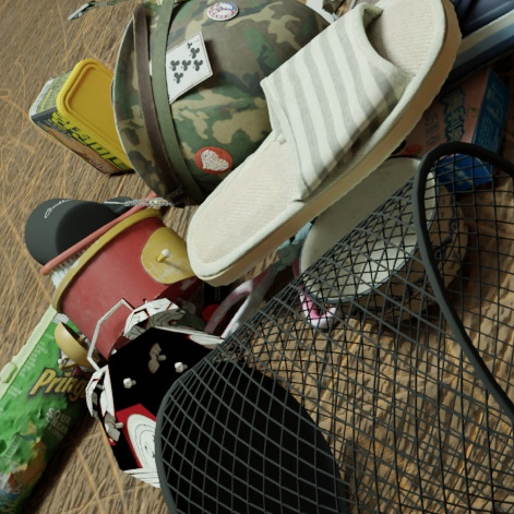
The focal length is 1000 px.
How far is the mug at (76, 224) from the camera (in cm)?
107.0
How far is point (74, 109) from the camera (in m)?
1.095
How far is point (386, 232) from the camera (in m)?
0.639
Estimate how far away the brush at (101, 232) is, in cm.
100.8
